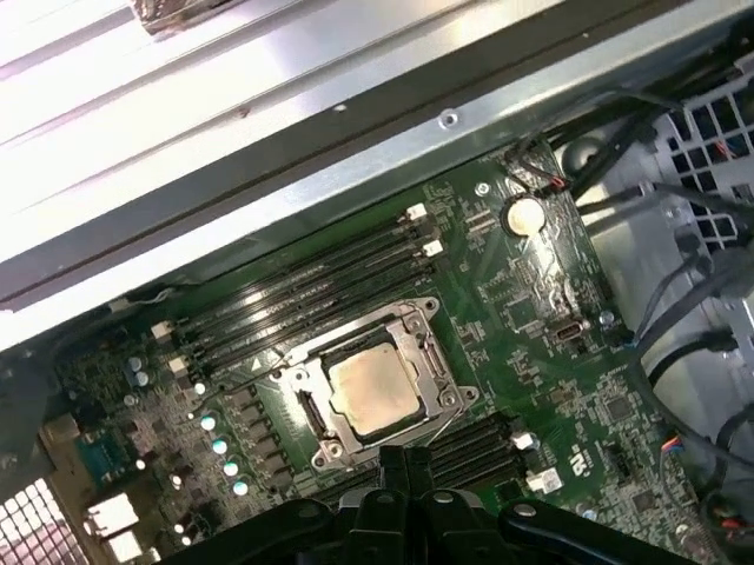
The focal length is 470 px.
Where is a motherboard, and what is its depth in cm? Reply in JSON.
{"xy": [445, 320], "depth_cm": 26.1}
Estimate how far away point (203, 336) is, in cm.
25.7
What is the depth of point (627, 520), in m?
0.27
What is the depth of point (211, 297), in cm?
25.8
